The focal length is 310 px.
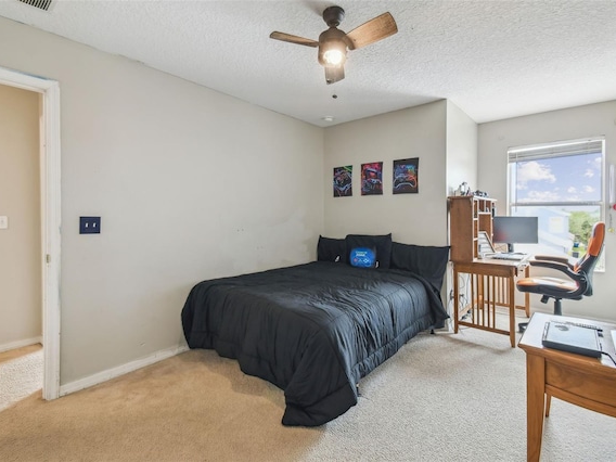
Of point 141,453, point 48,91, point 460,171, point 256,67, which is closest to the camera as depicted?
point 141,453

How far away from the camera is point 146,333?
259 cm

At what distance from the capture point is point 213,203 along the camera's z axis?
3081 mm

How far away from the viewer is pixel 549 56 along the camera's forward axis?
2.51 metres

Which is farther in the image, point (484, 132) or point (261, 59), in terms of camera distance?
point (484, 132)

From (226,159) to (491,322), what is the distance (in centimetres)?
346

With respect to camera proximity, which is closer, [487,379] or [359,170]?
[487,379]

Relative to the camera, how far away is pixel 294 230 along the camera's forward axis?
4.04m

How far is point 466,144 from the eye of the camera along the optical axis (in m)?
3.97

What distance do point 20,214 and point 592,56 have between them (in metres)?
5.18

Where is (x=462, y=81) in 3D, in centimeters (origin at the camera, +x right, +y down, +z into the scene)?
(147, -142, 296)

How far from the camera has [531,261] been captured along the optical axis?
11.2ft

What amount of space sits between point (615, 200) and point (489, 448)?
11.1 ft

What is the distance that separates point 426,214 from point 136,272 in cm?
300

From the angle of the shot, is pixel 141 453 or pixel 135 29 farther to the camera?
pixel 135 29

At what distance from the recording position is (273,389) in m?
2.20

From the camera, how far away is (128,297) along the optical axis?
2.48 metres

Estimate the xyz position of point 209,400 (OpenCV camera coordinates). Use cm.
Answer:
(-67, 115, 207)

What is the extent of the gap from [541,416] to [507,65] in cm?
265

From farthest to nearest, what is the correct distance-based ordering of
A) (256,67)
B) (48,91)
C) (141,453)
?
(256,67) > (48,91) > (141,453)

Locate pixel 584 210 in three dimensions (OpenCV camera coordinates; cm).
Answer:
(327, -24, 372)

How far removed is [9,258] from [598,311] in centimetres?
623

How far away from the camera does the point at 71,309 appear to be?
2170mm
